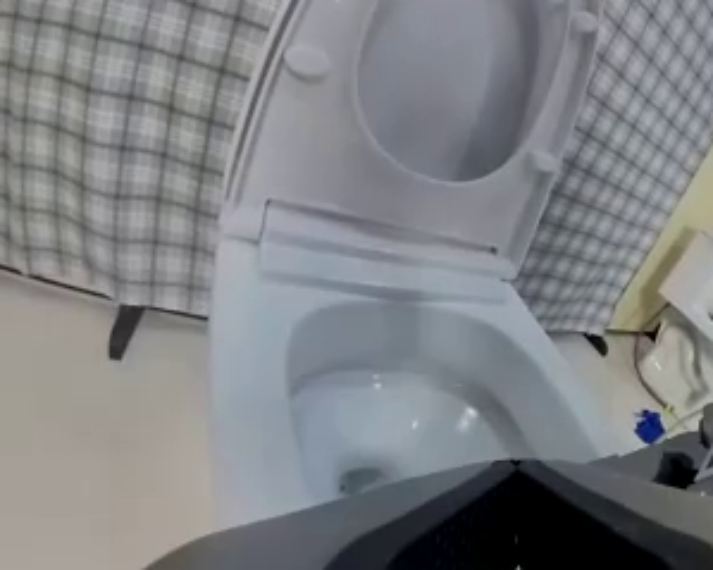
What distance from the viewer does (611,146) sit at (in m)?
0.701

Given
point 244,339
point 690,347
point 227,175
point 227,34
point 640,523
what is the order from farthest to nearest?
1. point 690,347
2. point 227,34
3. point 227,175
4. point 244,339
5. point 640,523

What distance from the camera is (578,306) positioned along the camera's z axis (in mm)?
1067

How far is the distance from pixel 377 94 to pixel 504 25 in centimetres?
18.3

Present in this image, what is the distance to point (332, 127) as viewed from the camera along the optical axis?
1.136 ft

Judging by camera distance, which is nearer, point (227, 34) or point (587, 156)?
point (227, 34)

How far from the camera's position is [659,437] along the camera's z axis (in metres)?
0.837

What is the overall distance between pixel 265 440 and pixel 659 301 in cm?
167.4

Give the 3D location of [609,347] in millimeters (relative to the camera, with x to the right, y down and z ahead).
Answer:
(1024, 279, 1232)

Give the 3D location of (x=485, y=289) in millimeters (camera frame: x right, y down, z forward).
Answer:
(159, 7, 432)

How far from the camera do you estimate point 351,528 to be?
0.076 meters

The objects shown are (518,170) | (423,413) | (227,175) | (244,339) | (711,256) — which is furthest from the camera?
(711,256)

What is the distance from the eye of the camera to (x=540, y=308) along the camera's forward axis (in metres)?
1.020

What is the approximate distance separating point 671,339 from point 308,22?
1.528 m

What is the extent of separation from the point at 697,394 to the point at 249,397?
1.476m

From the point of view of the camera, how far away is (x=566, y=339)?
1.200 meters

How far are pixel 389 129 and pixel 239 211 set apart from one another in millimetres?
186

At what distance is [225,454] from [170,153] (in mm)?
574

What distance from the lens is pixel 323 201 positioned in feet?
1.274

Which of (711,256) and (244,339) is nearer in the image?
(244,339)

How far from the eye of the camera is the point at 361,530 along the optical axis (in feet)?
0.242

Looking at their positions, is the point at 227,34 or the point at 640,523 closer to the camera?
the point at 640,523

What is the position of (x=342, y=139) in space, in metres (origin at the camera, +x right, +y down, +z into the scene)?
(-0.019, -0.142, 0.353)
